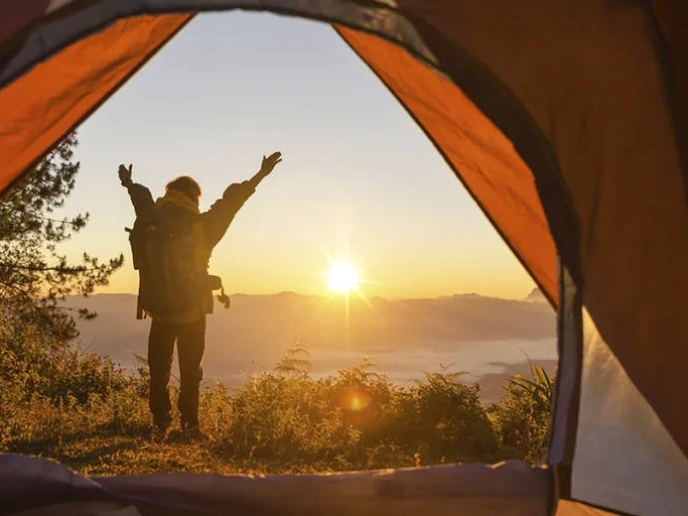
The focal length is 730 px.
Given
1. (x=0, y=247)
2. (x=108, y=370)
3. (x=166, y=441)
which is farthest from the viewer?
(x=0, y=247)

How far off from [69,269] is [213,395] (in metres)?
4.96

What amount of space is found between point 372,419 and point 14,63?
4434 millimetres

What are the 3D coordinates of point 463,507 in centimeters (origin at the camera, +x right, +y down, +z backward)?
(40, 83, -244)

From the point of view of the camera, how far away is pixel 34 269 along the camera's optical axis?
34.6 feet

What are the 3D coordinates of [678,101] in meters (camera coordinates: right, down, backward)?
(1.14, -0.54, -2.50)

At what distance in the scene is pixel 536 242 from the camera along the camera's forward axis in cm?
341

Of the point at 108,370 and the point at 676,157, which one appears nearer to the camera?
the point at 676,157

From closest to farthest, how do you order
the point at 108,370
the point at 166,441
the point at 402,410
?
the point at 166,441 < the point at 402,410 < the point at 108,370

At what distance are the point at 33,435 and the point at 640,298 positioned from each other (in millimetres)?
4502

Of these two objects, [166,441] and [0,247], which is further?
[0,247]

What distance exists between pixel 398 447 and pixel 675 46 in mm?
3918

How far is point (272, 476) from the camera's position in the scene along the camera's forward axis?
2514 mm

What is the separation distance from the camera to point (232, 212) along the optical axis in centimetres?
533

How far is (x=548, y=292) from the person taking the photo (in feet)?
11.8

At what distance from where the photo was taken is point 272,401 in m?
5.75

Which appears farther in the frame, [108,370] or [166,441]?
[108,370]

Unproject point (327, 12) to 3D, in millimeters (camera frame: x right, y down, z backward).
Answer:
(-57, -870, -2600)

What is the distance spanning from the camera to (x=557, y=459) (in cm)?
251

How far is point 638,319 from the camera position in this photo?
7.95 feet

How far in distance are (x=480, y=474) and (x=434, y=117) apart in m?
1.81

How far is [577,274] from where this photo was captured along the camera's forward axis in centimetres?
251

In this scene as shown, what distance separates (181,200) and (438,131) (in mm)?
2340
